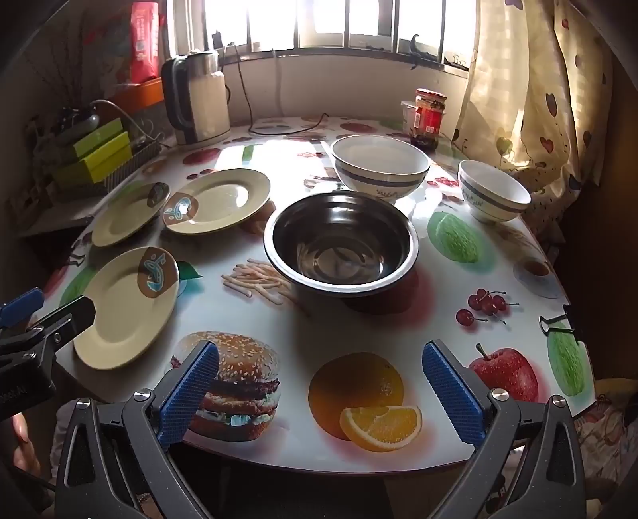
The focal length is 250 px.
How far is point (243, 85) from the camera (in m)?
0.558
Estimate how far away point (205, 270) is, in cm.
22.6
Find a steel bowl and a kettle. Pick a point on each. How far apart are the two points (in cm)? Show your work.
Steel bowl: at (342, 244), depth ≈ 24.0 cm
Kettle: at (193, 83), depth ≈ 36.2 cm
Offset in the image plane ≈ 47.9 cm
Depth offset = 36.2 - 24.0 = 12.2 cm
Total distance = √(offset in the image plane² + depth offset²) = √(47.9² + 12.2²) = 49.4 cm
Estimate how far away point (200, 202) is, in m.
0.293
